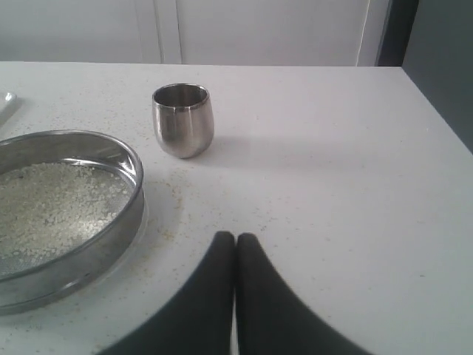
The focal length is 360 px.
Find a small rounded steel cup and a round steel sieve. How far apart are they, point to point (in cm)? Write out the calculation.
Small rounded steel cup: pixel (183, 117), depth ≈ 41.2 cm
Round steel sieve: pixel (63, 214), depth ≈ 37.9 cm
Gap across the image ≈ 15.7 cm
Depth gap = 41.2 - 37.9 = 3.3 cm
Total distance = √(gap across the image² + depth gap²) = √(15.7² + 3.3²) = 16.0 cm
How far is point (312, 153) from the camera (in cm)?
46.0
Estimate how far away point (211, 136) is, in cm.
45.1
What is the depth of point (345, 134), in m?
0.50
